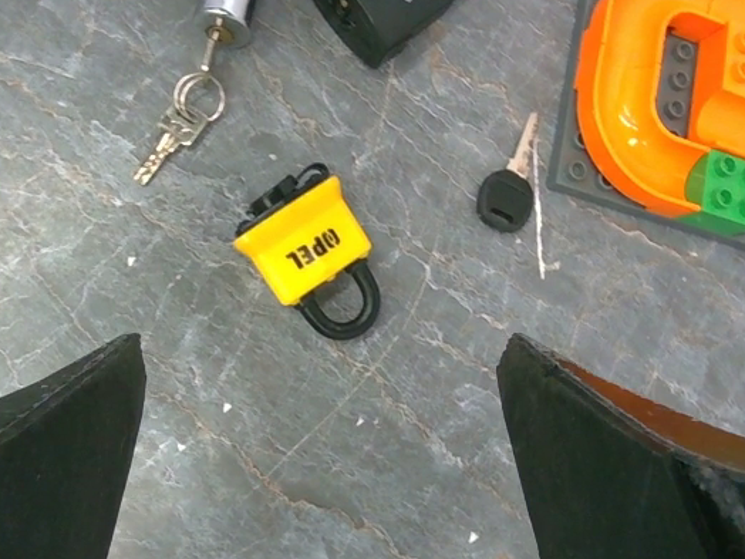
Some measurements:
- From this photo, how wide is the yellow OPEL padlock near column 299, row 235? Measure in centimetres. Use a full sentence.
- For the yellow OPEL padlock near column 299, row 235, the width is 4.4 centimetres.
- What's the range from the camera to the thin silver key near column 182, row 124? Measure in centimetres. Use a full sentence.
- The thin silver key near column 182, row 124 lies at roughly 26.1 centimetres from the camera.
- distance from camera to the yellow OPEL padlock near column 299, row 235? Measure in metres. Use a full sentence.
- The camera is separated from the yellow OPEL padlock near column 299, row 235 by 0.241 metres.
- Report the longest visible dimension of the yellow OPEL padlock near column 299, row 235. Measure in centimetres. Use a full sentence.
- The object referred to as the yellow OPEL padlock near column 299, row 235 is roughly 6.9 centimetres long.
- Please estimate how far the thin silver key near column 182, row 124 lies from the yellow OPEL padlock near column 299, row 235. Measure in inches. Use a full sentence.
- The distance from the thin silver key near column 182, row 124 to the yellow OPEL padlock near column 299, row 235 is 2.9 inches.
